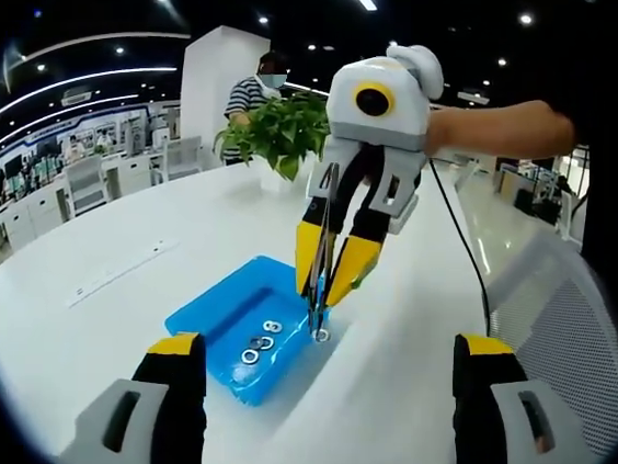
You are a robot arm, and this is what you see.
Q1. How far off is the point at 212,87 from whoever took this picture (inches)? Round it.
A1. Roughly 103 in

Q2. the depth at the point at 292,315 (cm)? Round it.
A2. Roughly 29 cm

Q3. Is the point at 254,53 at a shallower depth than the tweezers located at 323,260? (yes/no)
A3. No

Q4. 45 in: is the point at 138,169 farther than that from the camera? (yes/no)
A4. Yes

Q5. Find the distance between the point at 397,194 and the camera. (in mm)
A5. Roughly 150 mm

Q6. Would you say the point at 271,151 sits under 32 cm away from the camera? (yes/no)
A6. No

